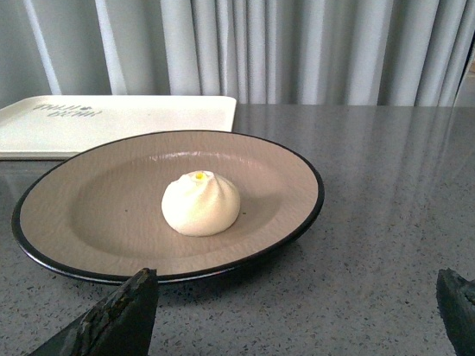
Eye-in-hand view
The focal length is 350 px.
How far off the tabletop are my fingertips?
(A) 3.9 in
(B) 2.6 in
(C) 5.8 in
A

